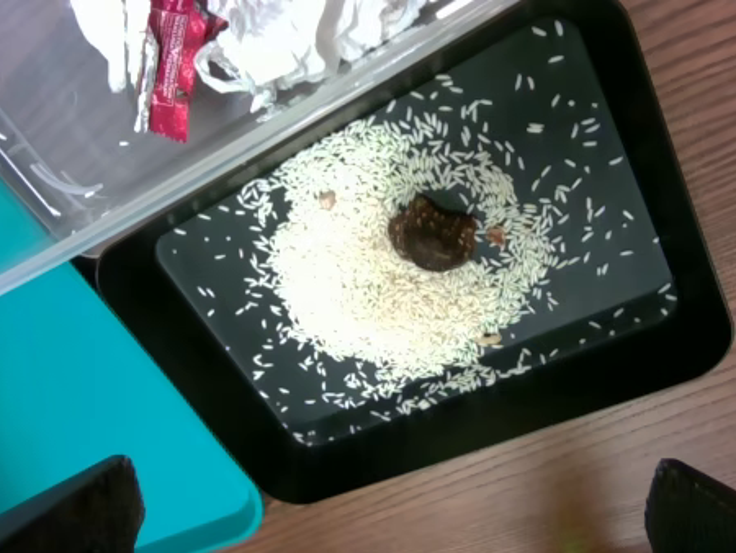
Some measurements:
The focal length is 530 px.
offset to the red-and-white wrapper seen at column 174, row 66, gripper frame	Left: 0.091 meters; up: 0.066 meters; forward: 0.166 meters.
the black tray seen at column 641, row 354 offset left or right of the jaws	Right: 0.132 meters.
forward gap from the jaw tips along the approach axis to the black tray seen at column 641, row 354	0.172 meters.
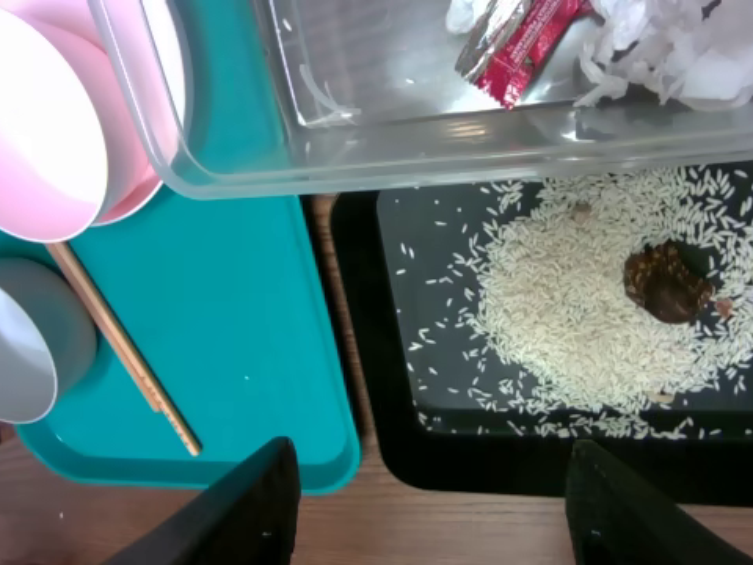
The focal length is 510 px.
offset to the wrapper seen at column 521, row 36, gripper frame	Right: 0.035 meters; up: 0.076 meters; forward: 0.152 meters.
the paper seen at column 703, row 46 offset left or right of the jaws	Right: 0.079 meters.
forward gap from the jaw tips along the approach axis to the paper seen at column 703, row 46	0.090 meters.
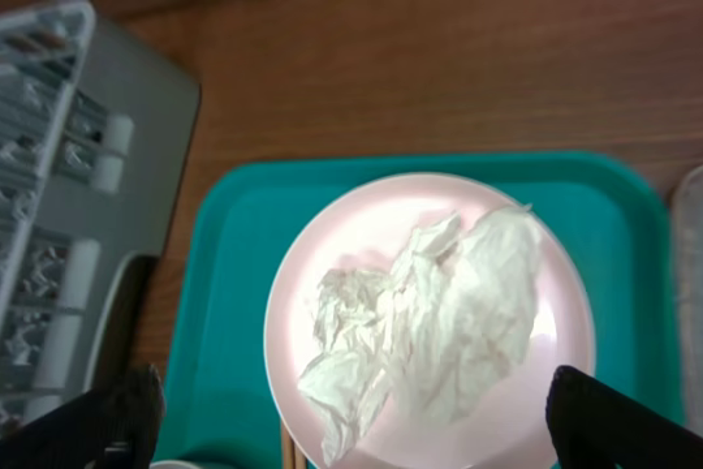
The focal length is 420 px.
the large plate seen at column 332, row 235 offset left or right of the jaws	Left: 0.015 meters.
forward gap from the jaw tips along the approach axis to the large plate seen at column 332, row 235	0.181 meters.
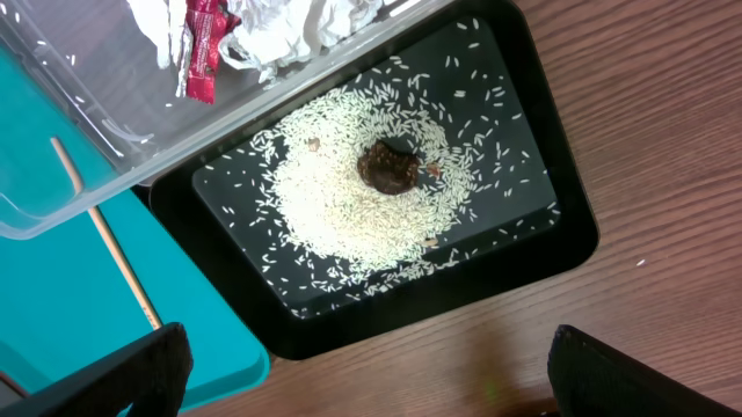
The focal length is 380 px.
the black tray seen at column 545, row 248 offset left or right of the jaws	Right: 0.133 meters.
forward gap from the jaw tips along the approach axis to the black tray seen at column 545, row 248	0.173 meters.
